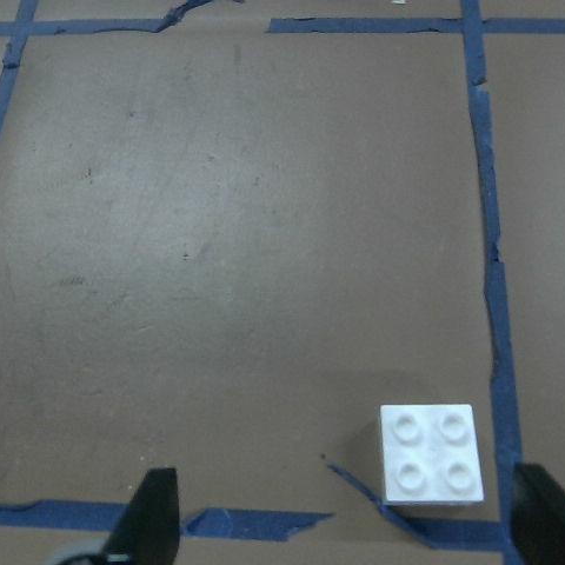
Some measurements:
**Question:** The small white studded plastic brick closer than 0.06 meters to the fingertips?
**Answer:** yes

